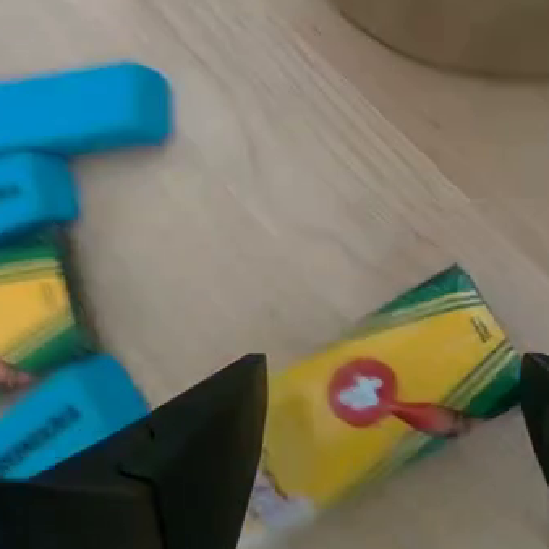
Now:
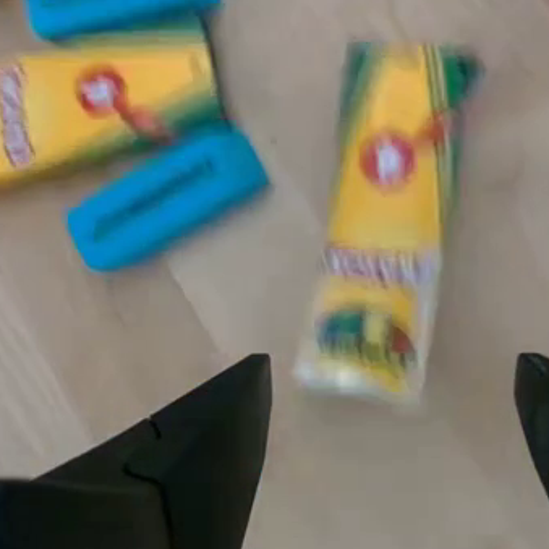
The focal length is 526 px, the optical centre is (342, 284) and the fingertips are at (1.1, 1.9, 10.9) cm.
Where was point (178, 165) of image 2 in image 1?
[34, 416]
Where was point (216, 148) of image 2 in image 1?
[79, 386]
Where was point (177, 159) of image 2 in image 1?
[32, 409]
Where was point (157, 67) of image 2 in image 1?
[6, 303]
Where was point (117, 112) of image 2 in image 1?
out of view
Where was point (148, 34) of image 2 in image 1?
out of view
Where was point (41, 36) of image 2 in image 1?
out of view
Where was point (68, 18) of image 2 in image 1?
out of view
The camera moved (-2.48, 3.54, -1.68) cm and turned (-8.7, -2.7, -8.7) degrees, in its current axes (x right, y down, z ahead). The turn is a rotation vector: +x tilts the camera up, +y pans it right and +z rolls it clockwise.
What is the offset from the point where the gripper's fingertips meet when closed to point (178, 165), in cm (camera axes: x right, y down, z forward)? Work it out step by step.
Match in image 1: (34, 416)
Lens distortion: small
Corrected for the turn = (34, 416) rotated by (8.7, 2.7, 8.7) degrees = (62, 288)
Parallax in y = 288 - 165 = 123 px
Pixels from centre = 288 - 284 = 4 px
Depth = (focal length × move down - pixels from centre × move ahead) / parallax = (526 × 3.54 - 4 × (-1.68)) / 123 = (1862.04 - (-6.72)) / 123 = 1868.76 / 123 = 15.2 cm
Right of the camera = (x - centre x) × depth / focal length = (178 - 342) × 15.2 / 526 = -4.7 cm
Down from the camera = (y - centre y) × depth / focal length = (165 - 284) × 15.2 / 526 = -3.4 cm
From the fingertips = (right, down, depth) - fingertips = (-4.7, -3.4, 15.2) - (1.1, 1.9, 10.9) = (-5.8, -5.3, 4.3) cm
Between the fingers? no
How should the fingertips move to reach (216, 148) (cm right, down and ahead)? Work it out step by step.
Match in image 1: (79, 386)
Lens distortion: small
Corrected for the turn = (79, 386) rotated by (8.7, 2.7, 8.7) degrees = (106, 266)
Parallax in y = 266 - 148 = 118 px
Pixels from centre = 266 - 284 = -18 px
Depth = (focal length × move down - pixels from centre × move ahead) / parallax = (526 × 3.54 - (-18) × (-1.68)) / 118 = (1862.04 - 30.24) / 118 = 1831.8 / 118 = 15.5 cm
Right of the camera = (x - centre x) × depth / focal length = (216 - 342) × 15.5 / 526 = -3.7 cm
Down from the camera = (y - centre y) × depth / focal length = (148 - 284) × 15.5 / 526 = -4.0 cm
From the fingertips = (right, down, depth) - fingertips = (-3.7, -4.0, 15.5) - (1.1, 1.9, 10.9) = (-4.8, -5.9, 4.6) cm
Between the fingers? no
